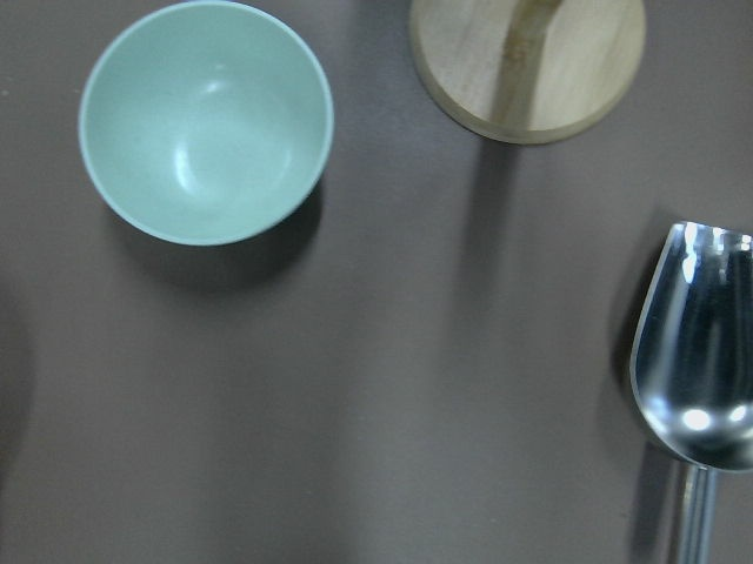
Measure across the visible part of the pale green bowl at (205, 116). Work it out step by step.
Actual size ≈ 13.6 cm
Edges: (79, 123), (332, 123)
Size in pixels = 332 − 79 = 253 px
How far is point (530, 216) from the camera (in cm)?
34.5
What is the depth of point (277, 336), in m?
0.338
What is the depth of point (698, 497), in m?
0.289
